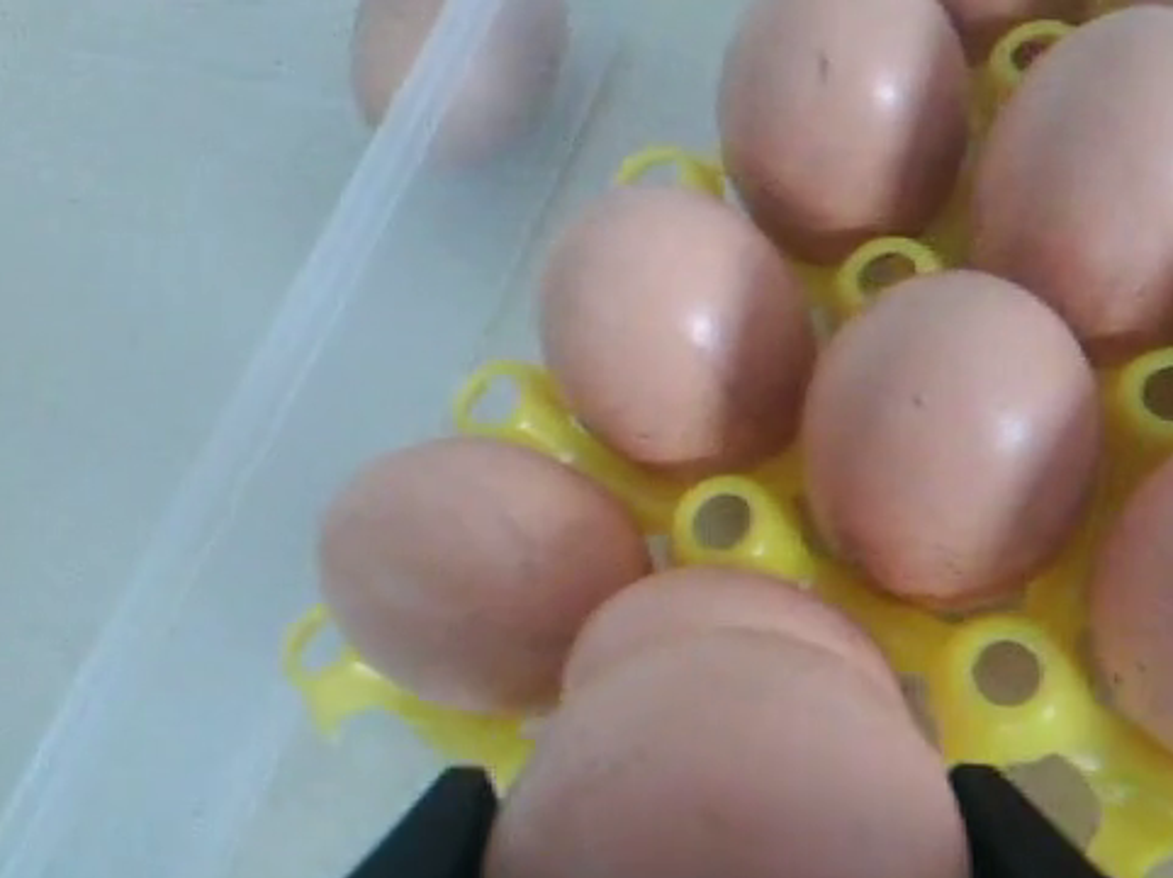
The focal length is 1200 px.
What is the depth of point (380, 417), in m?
0.245
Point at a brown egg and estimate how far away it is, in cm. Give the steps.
Pixel: (840, 91)
Opposite edges: (721, 131), (967, 131)
Size in the image = 967 − 721 = 246 px
Physical size ≈ 4.3 cm
Depth = focal length × physical size ÷ size in the image = 1200 × 4.3 ÷ 246 = 21.0 cm
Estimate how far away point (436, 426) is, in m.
0.269
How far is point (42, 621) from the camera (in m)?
0.259
